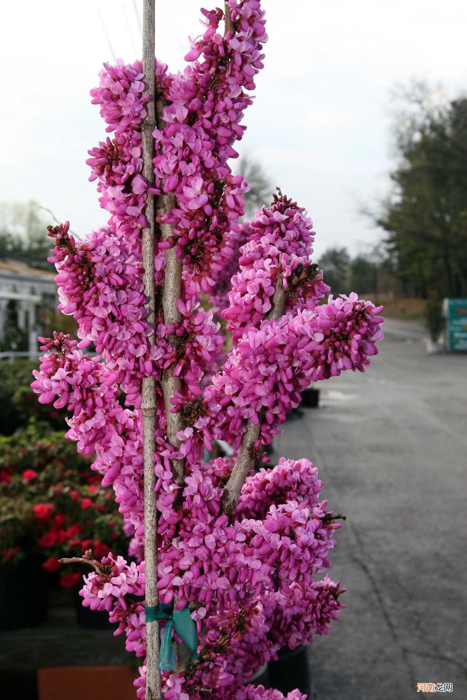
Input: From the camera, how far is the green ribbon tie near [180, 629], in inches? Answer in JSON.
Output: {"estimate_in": 29.6}
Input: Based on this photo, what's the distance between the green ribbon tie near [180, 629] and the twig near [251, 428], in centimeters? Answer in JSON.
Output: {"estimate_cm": 16.4}
